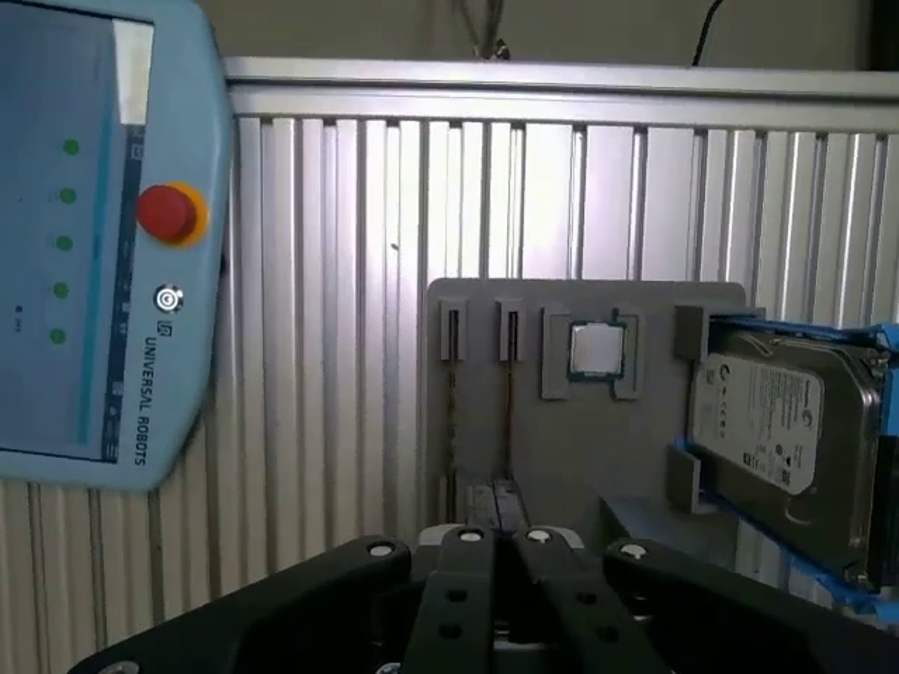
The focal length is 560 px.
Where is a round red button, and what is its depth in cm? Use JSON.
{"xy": [166, 211], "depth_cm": 30.1}
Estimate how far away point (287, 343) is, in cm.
36.2
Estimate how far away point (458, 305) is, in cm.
33.3
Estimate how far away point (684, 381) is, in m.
0.362
